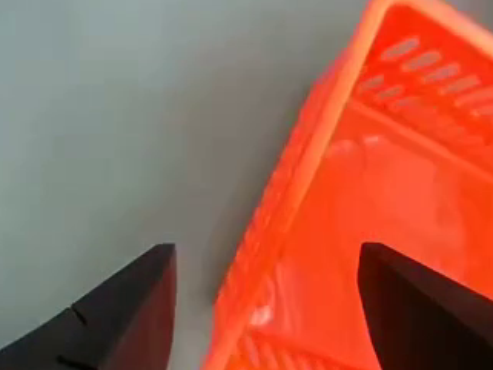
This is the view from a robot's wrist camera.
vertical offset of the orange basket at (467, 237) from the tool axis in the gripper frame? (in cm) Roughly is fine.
down by 3
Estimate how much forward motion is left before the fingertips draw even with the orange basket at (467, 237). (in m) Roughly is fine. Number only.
0.08
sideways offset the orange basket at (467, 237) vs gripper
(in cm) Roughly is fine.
right by 8
